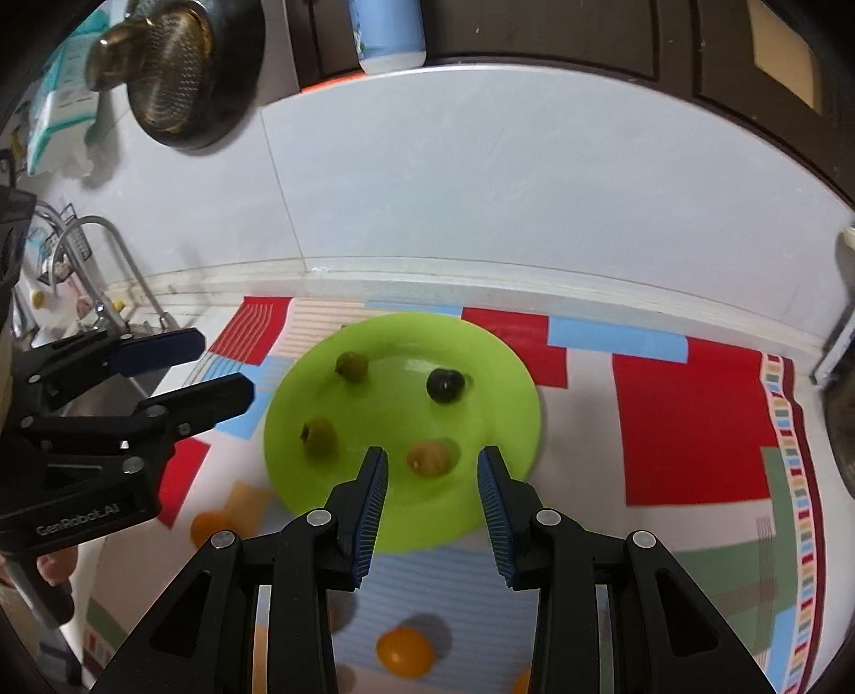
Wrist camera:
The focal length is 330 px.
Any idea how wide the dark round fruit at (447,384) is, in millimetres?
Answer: roughly 27 millimetres
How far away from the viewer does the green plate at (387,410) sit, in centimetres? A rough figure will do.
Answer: roughly 26 centimetres
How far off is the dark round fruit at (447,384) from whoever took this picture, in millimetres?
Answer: roughly 244 millimetres
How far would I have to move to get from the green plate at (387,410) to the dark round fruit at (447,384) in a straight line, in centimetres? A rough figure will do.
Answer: roughly 5 centimetres
